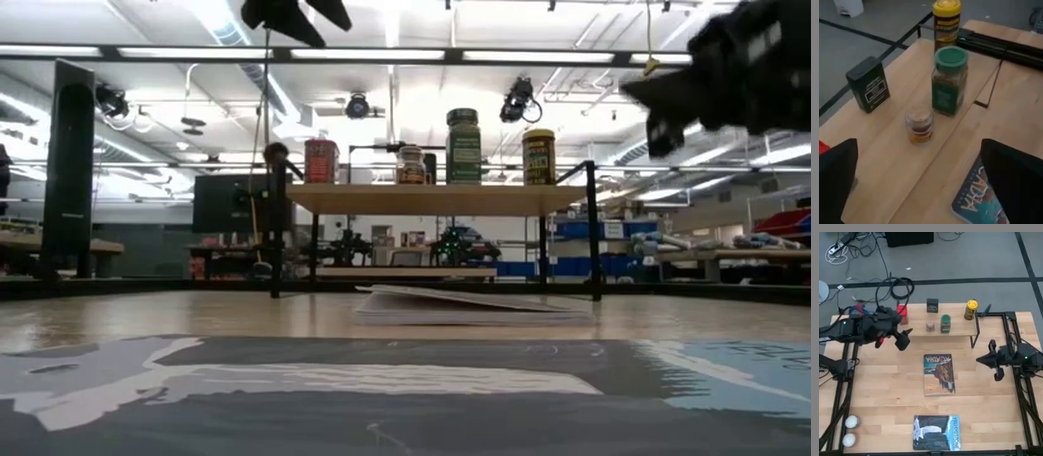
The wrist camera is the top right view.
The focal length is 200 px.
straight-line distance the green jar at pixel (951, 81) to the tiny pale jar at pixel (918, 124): 7.4 centimeters.
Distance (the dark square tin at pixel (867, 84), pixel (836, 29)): 251.3 centimeters.
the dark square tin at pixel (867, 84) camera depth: 31.0 centimeters.
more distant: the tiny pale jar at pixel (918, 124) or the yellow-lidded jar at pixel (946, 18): The yellow-lidded jar.
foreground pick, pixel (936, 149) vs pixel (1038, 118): Pixel (936, 149).
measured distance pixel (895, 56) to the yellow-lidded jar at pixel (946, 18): 169.4 centimeters.
